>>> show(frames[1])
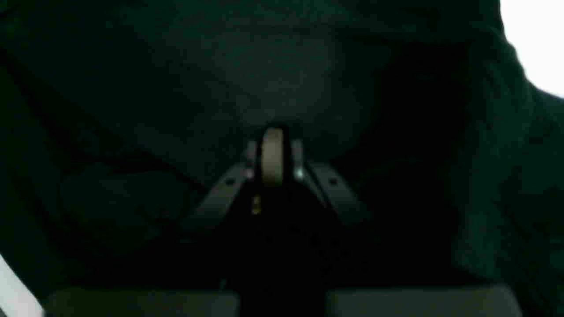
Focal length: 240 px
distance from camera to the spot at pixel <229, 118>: 0.127 m
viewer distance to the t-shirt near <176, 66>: 0.121 m
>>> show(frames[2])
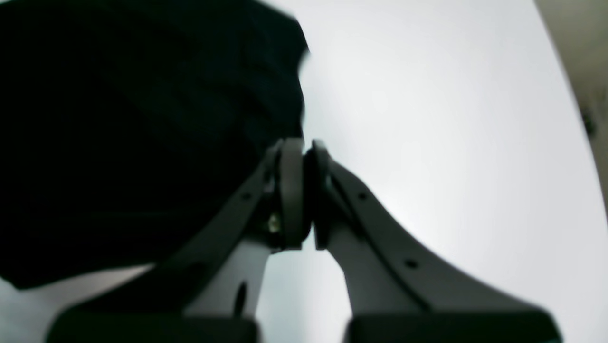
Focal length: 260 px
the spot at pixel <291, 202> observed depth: 0.096 m
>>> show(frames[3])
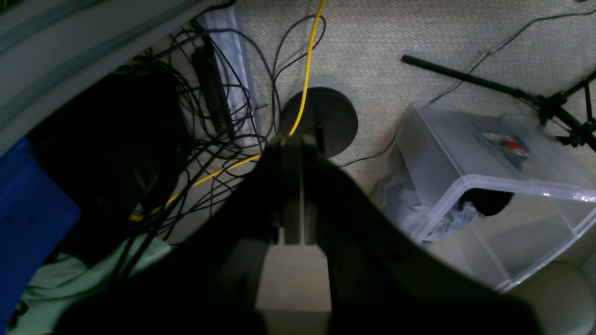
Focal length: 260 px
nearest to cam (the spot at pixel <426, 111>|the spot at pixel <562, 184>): the spot at pixel <562, 184>
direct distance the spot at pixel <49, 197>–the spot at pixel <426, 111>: 0.719 m
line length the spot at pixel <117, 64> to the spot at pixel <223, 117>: 0.462 m
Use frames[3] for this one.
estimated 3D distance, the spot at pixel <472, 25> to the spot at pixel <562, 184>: 0.376 m
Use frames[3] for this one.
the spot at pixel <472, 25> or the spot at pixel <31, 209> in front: the spot at pixel <31, 209>
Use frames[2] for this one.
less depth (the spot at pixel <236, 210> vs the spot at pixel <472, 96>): the spot at pixel <236, 210>
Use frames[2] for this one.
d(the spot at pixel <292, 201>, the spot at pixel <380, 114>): 0.278 m
